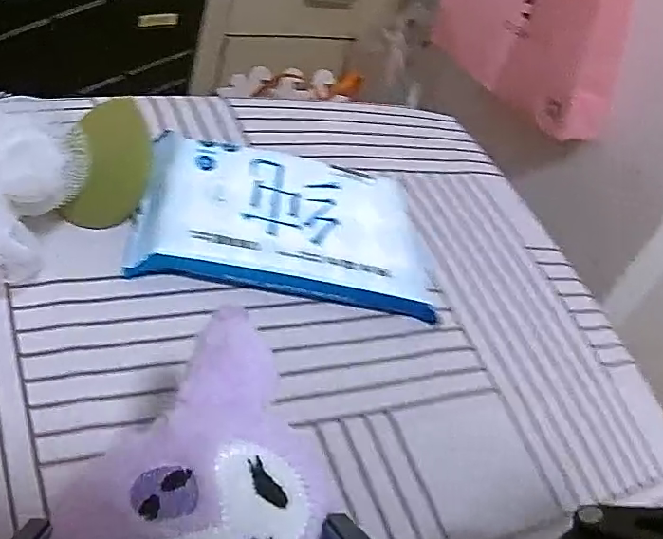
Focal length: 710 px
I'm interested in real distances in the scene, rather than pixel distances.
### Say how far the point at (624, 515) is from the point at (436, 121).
From the point at (624, 515) to the point at (436, 121) it is 12.1 in.

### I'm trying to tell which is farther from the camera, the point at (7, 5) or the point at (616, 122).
Of the point at (7, 5) and the point at (616, 122), the one sitting further away is the point at (616, 122).

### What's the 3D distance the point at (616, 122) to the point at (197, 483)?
Going straight from the point at (616, 122) to the point at (197, 483) covers 35.1 in.

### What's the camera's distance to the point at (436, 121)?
The scene depth at the point at (436, 121) is 17.2 in.

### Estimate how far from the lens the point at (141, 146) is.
Judging by eye, the point at (141, 146) is 10.6 in from the camera.

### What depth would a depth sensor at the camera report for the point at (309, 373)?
Seen from the camera, the point at (309, 373) lies at a depth of 10.2 in.

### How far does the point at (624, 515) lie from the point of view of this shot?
In camera coordinates, the point at (624, 515) has a depth of 6.7 in.

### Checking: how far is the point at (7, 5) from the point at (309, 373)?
From the point at (7, 5) to the point at (309, 373) it is 25.6 in.

